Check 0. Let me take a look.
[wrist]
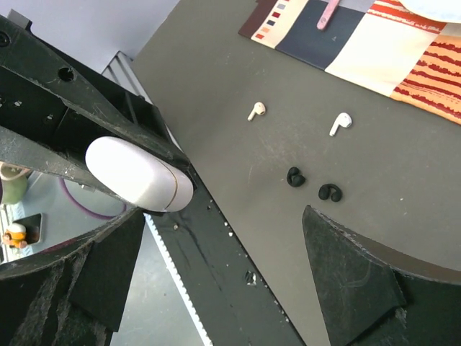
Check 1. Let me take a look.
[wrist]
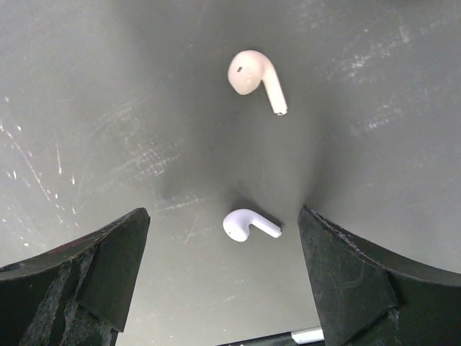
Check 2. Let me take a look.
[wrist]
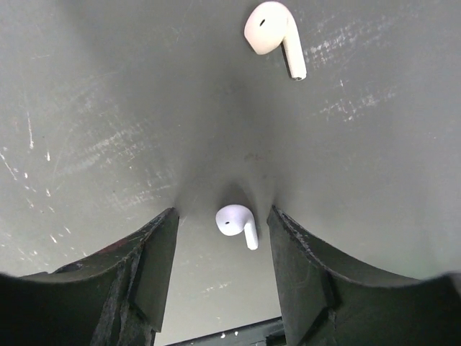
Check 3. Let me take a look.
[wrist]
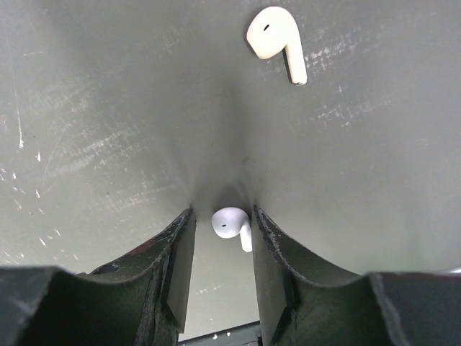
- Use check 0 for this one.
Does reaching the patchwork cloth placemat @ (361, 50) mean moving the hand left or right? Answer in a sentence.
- The lateral correction needed for the patchwork cloth placemat @ (361, 50) is to the right.
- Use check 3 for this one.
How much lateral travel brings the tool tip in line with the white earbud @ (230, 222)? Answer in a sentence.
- The TCP must translate sideways to align with the white earbud @ (230, 222), by 0.4 centimeters right.
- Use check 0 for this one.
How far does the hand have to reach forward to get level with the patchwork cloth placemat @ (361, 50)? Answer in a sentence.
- The approach depth from the fingertips to the patchwork cloth placemat @ (361, 50) is about 27.3 centimeters.
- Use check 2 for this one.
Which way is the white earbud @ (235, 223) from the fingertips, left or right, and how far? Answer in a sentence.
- Laterally, the white earbud @ (235, 223) lies away from the gripper tips by 0.7 centimeters right.
